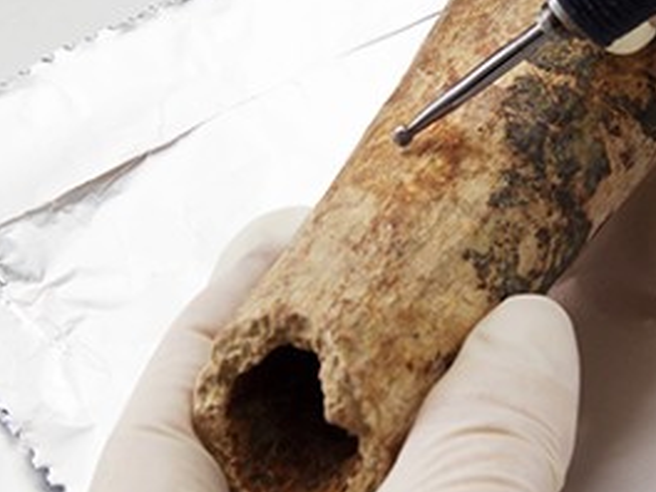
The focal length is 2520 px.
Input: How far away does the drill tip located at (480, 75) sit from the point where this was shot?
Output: About 349 mm
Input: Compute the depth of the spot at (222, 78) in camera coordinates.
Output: About 435 mm
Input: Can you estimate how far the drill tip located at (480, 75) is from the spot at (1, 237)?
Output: About 98 mm
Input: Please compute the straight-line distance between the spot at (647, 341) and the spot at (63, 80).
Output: About 113 mm
